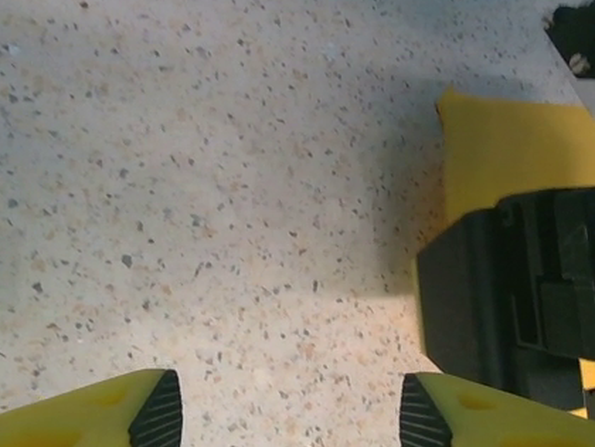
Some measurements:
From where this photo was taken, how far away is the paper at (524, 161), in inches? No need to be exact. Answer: 9in.
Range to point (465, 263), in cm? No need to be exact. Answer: 17cm.
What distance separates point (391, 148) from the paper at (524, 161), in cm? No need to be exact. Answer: 6cm.
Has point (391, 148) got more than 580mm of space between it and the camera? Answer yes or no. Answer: No.
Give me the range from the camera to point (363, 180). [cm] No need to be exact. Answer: 23cm.
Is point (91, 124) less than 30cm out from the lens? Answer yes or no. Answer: Yes.
